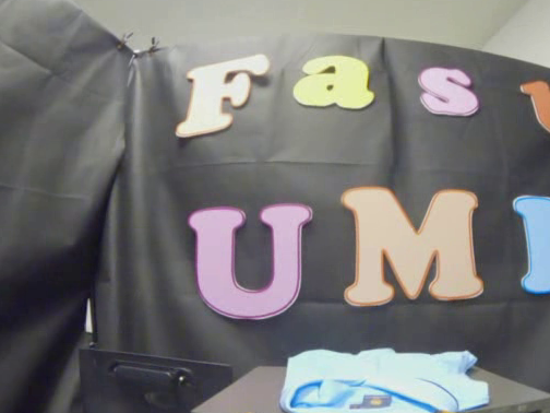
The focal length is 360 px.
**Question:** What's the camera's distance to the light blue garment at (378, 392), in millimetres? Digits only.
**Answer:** 287

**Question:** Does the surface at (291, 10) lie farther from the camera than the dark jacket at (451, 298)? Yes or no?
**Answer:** Not in view

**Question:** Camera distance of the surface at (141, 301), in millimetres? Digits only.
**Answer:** 817

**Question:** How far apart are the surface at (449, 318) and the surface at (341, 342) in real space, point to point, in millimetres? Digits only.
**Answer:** 251

